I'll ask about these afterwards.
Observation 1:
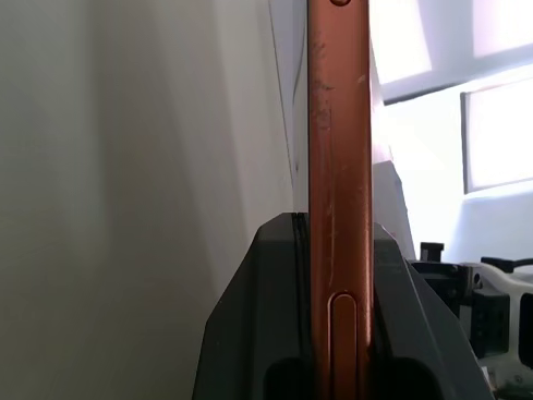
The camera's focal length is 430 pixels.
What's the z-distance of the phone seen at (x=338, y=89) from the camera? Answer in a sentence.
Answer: In camera coordinates, the phone seen at (x=338, y=89) has a depth of 6.3 centimetres.
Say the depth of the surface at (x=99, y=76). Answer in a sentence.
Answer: From where the picture was taken, the surface at (x=99, y=76) is about 11.9 centimetres away.
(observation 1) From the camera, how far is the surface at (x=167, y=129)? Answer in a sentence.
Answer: The surface at (x=167, y=129) has a depth from the camera of 14.6 centimetres.
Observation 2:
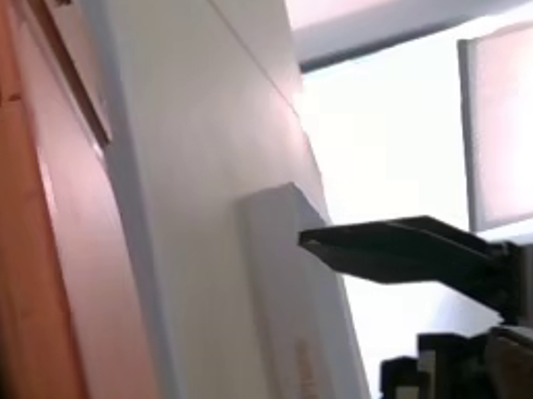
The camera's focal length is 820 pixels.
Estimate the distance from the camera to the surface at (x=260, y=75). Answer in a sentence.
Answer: Relative to the camera, the surface at (x=260, y=75) sits at a depth of 59.1 centimetres.
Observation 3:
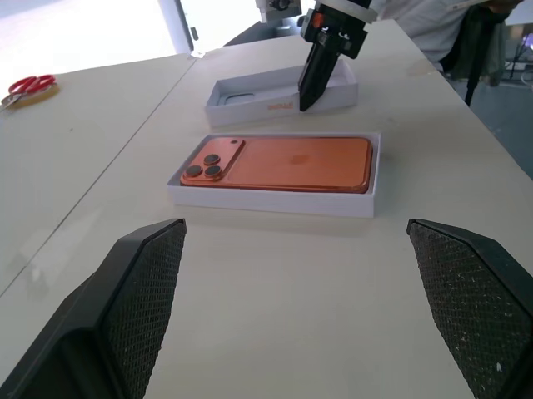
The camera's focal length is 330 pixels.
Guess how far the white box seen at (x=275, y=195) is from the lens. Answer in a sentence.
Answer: The range from the camera to the white box seen at (x=275, y=195) is 25.1 centimetres.
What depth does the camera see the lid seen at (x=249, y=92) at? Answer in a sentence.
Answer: The lid seen at (x=249, y=92) is at a depth of 46.6 centimetres.
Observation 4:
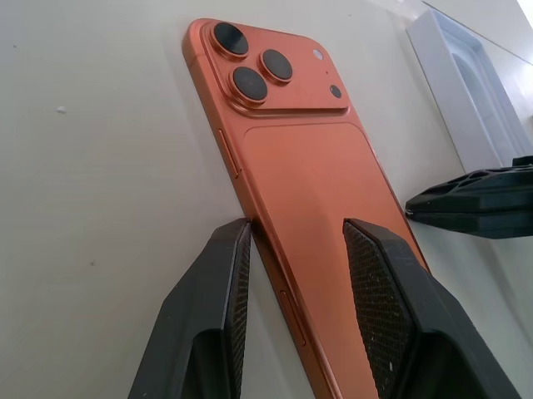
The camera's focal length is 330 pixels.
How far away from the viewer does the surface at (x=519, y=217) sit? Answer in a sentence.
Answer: Relative to the camera, the surface at (x=519, y=217) sits at a depth of 15.8 centimetres.
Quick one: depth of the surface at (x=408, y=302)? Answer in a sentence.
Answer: The estimated depth of the surface at (x=408, y=302) from the camera is 6.1 centimetres.
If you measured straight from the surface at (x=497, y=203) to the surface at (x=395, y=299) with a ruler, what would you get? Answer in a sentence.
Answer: From the surface at (x=497, y=203) to the surface at (x=395, y=299) it is 12.7 centimetres.
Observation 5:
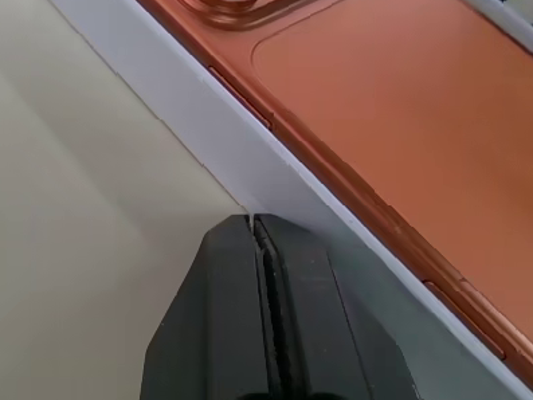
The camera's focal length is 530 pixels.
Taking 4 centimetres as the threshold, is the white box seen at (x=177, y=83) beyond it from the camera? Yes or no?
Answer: Yes.
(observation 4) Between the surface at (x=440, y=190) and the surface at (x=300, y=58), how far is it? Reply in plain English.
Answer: Straight-line distance, the surface at (x=300, y=58) to the surface at (x=440, y=190): 9.6 centimetres.
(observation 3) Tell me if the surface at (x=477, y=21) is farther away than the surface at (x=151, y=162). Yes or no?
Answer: Yes.
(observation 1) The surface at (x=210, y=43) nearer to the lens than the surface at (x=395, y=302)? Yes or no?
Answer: No.
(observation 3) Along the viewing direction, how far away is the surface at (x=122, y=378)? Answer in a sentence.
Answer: The distance between the lens and the surface at (x=122, y=378) is 6.1 centimetres.
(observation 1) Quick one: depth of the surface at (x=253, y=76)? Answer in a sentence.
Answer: Along the camera's viewing axis, the surface at (x=253, y=76) is 22.7 centimetres out.
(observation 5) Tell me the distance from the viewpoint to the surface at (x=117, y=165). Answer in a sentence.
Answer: Relative to the camera, the surface at (x=117, y=165) sits at a depth of 10.2 centimetres.
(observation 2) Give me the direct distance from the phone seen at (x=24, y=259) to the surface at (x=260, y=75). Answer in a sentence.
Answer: A string stretched from the phone seen at (x=24, y=259) to the surface at (x=260, y=75) would measure 52.4 centimetres.
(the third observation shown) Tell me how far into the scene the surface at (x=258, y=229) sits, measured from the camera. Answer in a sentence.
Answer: The distance between the camera and the surface at (x=258, y=229) comes out to 25.8 centimetres.
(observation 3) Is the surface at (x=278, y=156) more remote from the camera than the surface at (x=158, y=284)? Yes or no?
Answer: Yes.
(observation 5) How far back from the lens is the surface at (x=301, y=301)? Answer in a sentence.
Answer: The camera is separated from the surface at (x=301, y=301) by 6.6 centimetres.
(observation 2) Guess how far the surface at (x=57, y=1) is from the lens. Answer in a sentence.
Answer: Along the camera's viewing axis, the surface at (x=57, y=1) is 12.0 centimetres out.
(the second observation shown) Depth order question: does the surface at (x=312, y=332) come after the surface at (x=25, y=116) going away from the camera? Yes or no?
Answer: Yes.
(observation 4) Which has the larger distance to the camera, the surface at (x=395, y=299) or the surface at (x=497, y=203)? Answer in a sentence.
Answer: Between the surface at (x=497, y=203) and the surface at (x=395, y=299), the one that lies farther from the camera is the surface at (x=497, y=203).
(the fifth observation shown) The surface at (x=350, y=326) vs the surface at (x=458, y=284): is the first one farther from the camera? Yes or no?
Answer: No.
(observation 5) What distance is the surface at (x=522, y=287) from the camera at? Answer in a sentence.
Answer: The z-distance from the camera to the surface at (x=522, y=287) is 9.4 centimetres.
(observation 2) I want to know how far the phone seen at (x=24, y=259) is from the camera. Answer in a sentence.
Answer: The distance between the lens and the phone seen at (x=24, y=259) is 7.5 centimetres.
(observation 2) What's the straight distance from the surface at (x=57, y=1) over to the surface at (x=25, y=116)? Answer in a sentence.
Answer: The distance from the surface at (x=57, y=1) to the surface at (x=25, y=116) is 4.5 centimetres.
